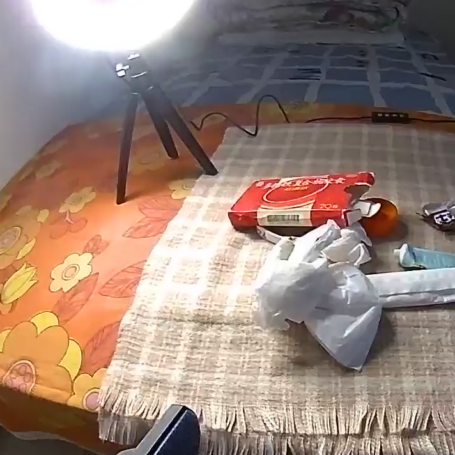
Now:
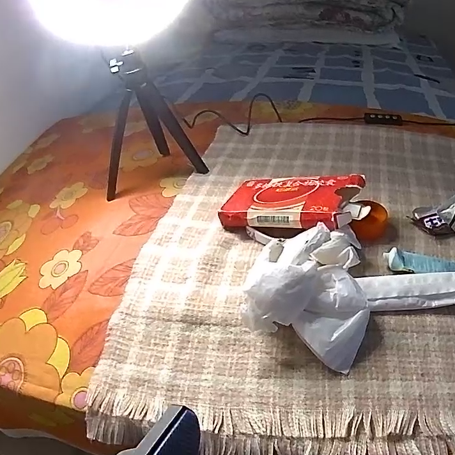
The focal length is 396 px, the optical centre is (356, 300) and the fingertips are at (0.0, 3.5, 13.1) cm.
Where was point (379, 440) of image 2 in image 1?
[393, 436]
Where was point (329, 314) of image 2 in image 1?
[341, 311]
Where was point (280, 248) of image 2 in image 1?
[291, 246]
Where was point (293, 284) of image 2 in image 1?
[304, 282]
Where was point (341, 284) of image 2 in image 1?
[352, 281]
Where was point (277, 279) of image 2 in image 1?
[288, 276]
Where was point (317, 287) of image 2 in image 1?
[328, 285]
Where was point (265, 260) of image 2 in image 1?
[276, 258]
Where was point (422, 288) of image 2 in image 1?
[433, 284]
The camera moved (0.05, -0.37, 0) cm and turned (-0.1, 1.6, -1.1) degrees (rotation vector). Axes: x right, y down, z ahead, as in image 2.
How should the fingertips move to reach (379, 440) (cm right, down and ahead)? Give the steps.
In image 1: (393, 436)
Lens distortion: small
With the camera's turn undone = (393, 436) rotated by (0.1, -1.6, 1.1) degrees = (379, 436)
Shift in y = 436 − 440 = -4 px, too small to triangulate
Estimated depth ≈ 28.7 cm
Right of the camera ≈ 1.7 cm
Down from the camera ≈ 10.6 cm
Offset = (right, down, depth) − fingertips = (1.7, 10.6, 28.7) − (0.0, 3.5, 13.1) = (1.7, 7.1, 15.6) cm
Between the fingers? no
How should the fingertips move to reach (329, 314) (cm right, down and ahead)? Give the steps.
In image 1: (341, 311)
Lens distortion: small
With the camera's turn undone = (341, 311) rotated by (0.1, -1.6, 1.1) degrees = (330, 310)
Shift in y = 310 − 314 = -4 px, too small to triangulate
Estimated depth ≈ 33.0 cm
Right of the camera = (x − centre x) × depth ÷ focal length = (329 − 356) × 33.0 ÷ 396 = -2.2 cm
Down from the camera = (y − centre y) × depth ÷ focal length = (314 − 300) × 33.0 ÷ 396 = 1.2 cm
Offset = (right, down, depth) − fingertips = (-2.2, 1.2, 33.0) − (0.0, 3.5, 13.1) = (-2.2, -2.3, 19.9) cm
Between the fingers? no
